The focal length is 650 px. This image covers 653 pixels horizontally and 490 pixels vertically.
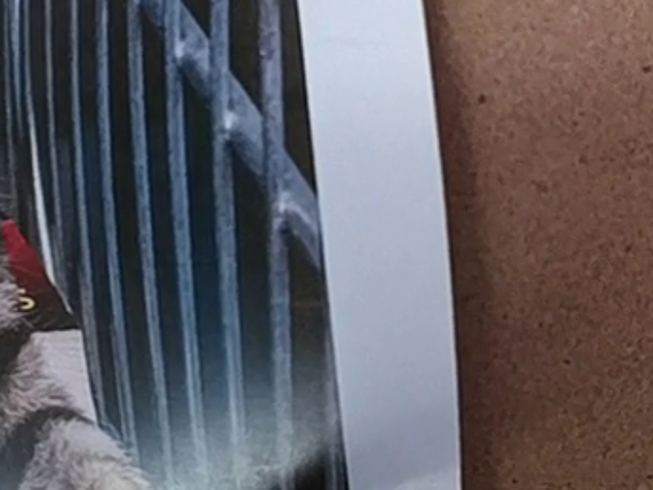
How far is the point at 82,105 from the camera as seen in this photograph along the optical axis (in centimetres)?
9.2

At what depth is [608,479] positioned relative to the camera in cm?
7.8

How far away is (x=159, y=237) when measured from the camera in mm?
91

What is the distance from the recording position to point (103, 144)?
92 millimetres

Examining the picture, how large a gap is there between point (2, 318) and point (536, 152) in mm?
91

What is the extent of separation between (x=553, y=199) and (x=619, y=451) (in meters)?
0.035

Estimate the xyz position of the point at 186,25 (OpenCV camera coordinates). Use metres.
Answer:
(-0.019, -0.030, 0.084)

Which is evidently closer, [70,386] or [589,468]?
[589,468]

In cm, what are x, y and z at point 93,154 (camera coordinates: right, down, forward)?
(-3.5, -1.4, 9.3)

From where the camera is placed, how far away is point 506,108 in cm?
7.6

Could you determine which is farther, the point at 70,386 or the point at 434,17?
the point at 70,386

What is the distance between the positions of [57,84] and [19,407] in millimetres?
58

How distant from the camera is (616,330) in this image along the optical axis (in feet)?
0.249

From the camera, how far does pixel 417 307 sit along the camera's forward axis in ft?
0.263

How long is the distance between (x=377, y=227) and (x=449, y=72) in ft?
0.071

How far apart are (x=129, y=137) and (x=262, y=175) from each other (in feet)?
0.073

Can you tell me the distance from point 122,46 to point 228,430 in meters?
0.058

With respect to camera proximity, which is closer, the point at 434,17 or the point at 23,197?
the point at 434,17

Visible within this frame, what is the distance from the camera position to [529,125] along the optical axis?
0.249 feet

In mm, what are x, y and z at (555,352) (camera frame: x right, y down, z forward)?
(29, 14, 79)

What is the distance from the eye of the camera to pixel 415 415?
8.2cm
